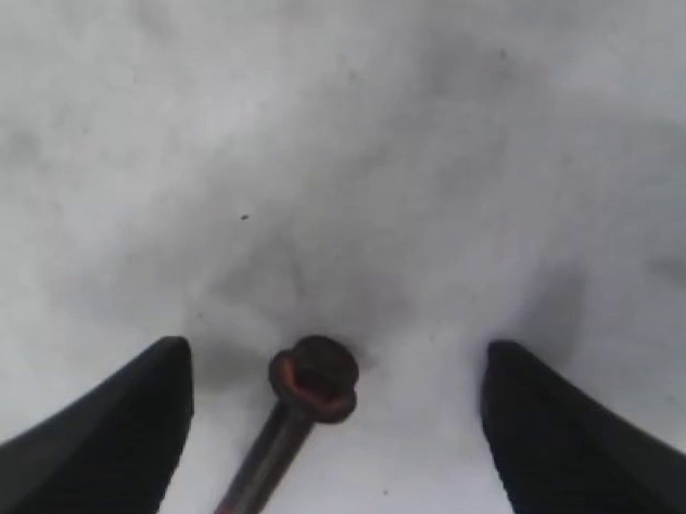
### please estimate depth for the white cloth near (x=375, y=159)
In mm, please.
About 111 millimetres

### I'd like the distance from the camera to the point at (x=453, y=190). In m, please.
About 0.111 metres

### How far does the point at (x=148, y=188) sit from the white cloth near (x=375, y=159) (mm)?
About 50 millimetres

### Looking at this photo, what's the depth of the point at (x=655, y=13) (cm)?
About 9.8 centimetres

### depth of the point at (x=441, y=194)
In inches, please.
About 4.4 inches

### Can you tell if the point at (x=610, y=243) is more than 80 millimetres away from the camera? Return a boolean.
True

